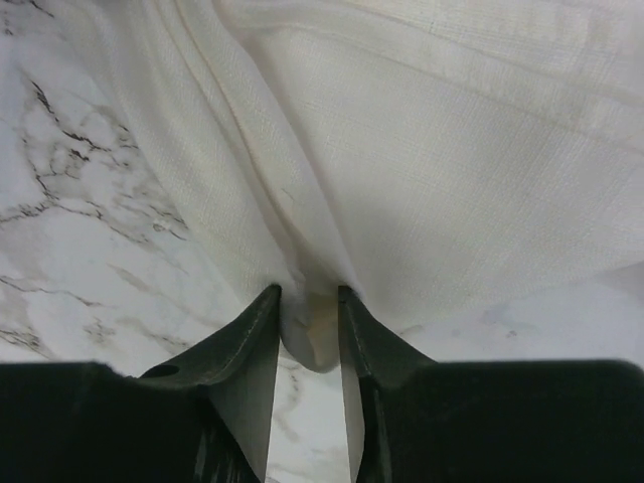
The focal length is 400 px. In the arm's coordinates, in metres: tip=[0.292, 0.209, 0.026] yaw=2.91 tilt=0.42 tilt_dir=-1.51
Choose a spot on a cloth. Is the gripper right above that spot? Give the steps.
Cloth: at (430, 155)
Spot straight below the gripper: (308, 295)
Gap right in the image ~ 0.040 m
Gap up in the image ~ 0.053 m
Image right, in the arm's axes = (cos(yaw), sin(yaw)) = (cos(2.91), sin(2.91)) = (-0.973, 0.230)
Image up, in the arm's axes = (-sin(yaw), cos(yaw)) = (-0.230, -0.973)
Move = gap right * image right + gap up * image up = 0.040 * (-0.973, 0.230) + 0.053 * (-0.230, -0.973) = (-0.051, -0.042) m
Goal = tip + move = (0.292, 0.209) + (-0.051, -0.042) = (0.241, 0.167) m
Distance to move = sqrt((-0.051)**2 + (-0.042)**2) = 0.066 m
Lined up (within 0.02 m)? 0.066 >= 0.02, so no
